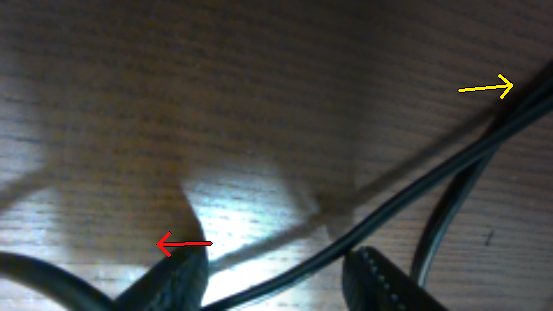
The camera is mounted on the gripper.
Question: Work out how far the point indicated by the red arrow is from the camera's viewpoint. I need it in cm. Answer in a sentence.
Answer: The camera sees the point indicated by the red arrow at a depth of 9.3 cm.

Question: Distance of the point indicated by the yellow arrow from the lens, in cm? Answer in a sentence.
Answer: In this image, the depth of the point indicated by the yellow arrow is roughly 10.1 cm.

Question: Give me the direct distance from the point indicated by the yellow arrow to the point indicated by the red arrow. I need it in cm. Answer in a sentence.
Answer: Measured point to point, the point indicated by the yellow arrow and the point indicated by the red arrow are 11.4 cm apart.

